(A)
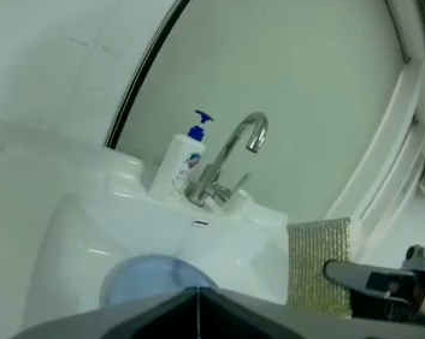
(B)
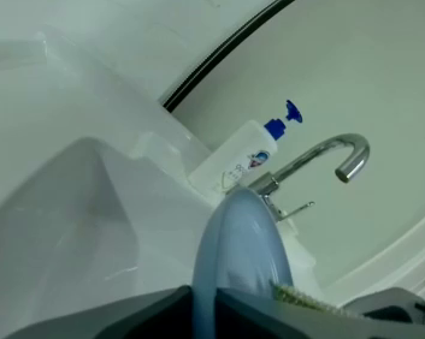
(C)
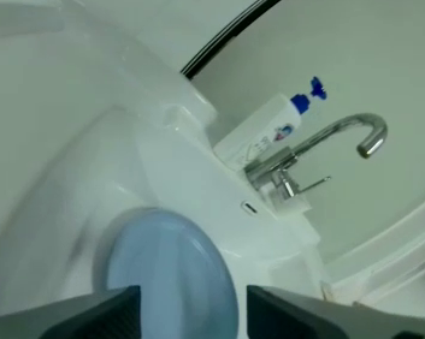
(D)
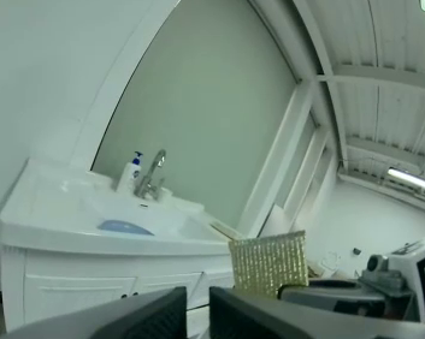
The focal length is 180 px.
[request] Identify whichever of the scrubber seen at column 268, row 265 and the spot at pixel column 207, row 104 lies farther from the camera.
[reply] The spot at pixel column 207, row 104 is further.
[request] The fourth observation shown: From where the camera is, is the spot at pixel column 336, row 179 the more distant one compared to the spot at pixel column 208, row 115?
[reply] Yes.
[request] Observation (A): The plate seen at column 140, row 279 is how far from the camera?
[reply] 29.5 centimeters or so.
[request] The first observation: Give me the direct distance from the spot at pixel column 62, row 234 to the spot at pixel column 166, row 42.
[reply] That's roughly 54.2 centimeters.
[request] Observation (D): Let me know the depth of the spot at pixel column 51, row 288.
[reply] About 26.4 centimeters.
